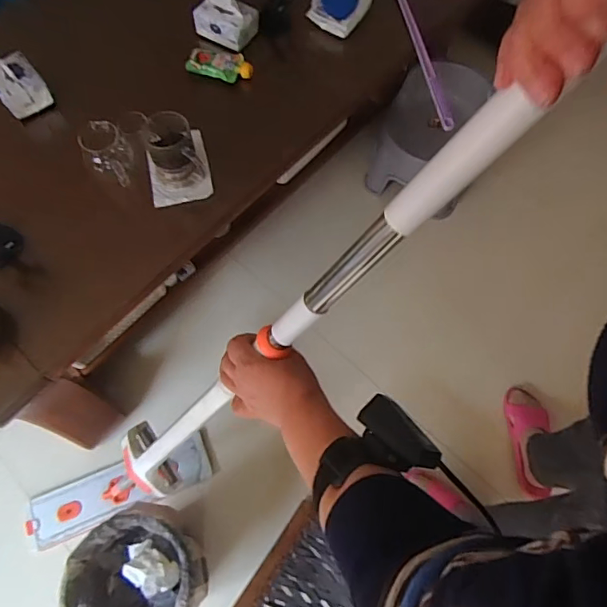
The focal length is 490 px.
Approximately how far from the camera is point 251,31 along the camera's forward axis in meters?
1.095

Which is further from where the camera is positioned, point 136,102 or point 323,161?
point 323,161

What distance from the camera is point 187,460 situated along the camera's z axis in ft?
4.041

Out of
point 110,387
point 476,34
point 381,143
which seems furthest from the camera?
point 476,34

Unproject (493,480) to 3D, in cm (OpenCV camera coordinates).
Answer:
(47.8, 44.3, 123.9)

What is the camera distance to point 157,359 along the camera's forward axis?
1395 mm

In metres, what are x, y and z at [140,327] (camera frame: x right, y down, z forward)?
(-0.454, 0.067, 1.342)

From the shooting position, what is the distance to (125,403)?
132.5 cm

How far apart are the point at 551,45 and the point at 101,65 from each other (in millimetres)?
1185

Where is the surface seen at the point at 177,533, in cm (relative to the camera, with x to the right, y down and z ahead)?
(-24.5, 44.7, 94.8)

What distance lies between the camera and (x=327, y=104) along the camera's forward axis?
128.1 cm

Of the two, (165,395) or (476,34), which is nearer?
(165,395)

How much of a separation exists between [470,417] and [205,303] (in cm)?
81.6

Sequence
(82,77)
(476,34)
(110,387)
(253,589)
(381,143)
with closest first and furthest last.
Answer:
(253,589) < (82,77) < (110,387) < (381,143) < (476,34)

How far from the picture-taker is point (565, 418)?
128.7cm

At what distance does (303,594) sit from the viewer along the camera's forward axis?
2.926 feet

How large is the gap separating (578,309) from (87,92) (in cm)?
135.7

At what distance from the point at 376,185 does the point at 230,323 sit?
2.033ft

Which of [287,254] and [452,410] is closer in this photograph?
[452,410]

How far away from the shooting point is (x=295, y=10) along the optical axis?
111.0 cm

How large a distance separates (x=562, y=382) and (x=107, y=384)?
120.6 cm

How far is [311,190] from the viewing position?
150.6 cm

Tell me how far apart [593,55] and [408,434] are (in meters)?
0.287
